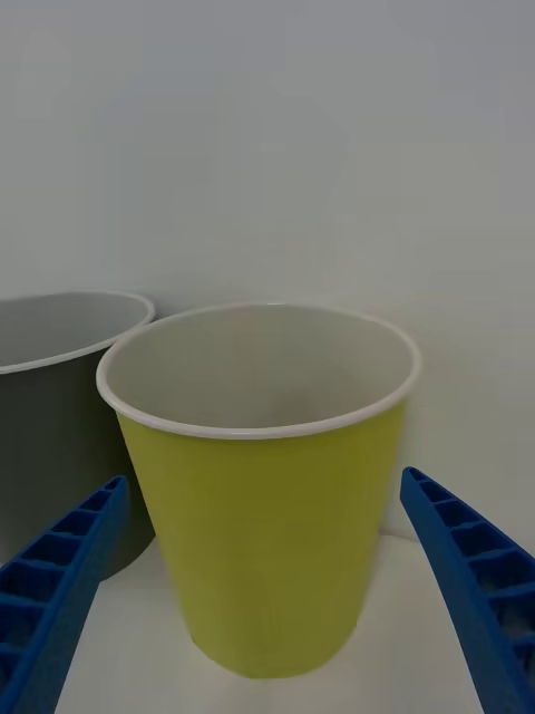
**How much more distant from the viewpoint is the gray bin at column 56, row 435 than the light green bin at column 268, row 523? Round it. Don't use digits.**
Eight centimetres.

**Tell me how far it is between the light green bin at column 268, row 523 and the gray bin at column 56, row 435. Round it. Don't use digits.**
Seventeen centimetres.

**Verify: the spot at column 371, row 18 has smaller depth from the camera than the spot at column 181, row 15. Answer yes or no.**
Yes.

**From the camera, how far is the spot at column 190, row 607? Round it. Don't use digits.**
Thirty-one centimetres.

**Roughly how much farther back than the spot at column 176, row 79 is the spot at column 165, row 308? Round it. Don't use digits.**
Nine centimetres.

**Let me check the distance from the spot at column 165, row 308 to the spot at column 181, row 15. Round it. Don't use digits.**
Twenty-five centimetres.

